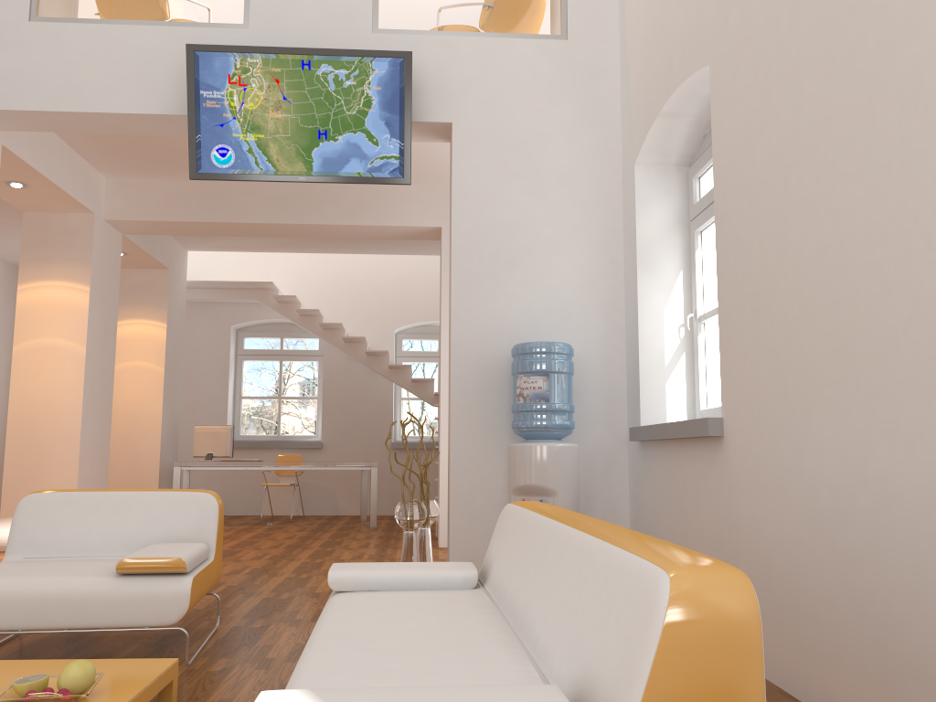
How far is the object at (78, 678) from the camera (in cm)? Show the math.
Opposite edges: (56, 681), (95, 681)
Actual size ≈ 10.8 cm
Size in the image = 95 - 56 = 39 px
Focal length ≈ 810 px
Distance = focal length × actual size / size in the image = 810 × 10.8 / 39 = 224.3 cm
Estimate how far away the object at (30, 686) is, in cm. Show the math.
Opposite edges: (13, 689), (49, 678)
Actual size ≈ 10.4 cm
Size in the image = √((49 - 13)² + (689 - 678)²) = 38 px
Distance = focal length × actual size / size in the image = 810 × 10.4 / 38 = 221.7 cm
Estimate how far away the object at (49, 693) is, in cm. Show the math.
Opposite edges: (26, 692), (74, 695)
Actual size ≈ 12.9 cm
Size in the image = √((74 - 26)² + (695 - 692)²) = 48 px
Distance = focal length × actual size / size in the image = 810 × 12.9 / 48 = 217.7 cm
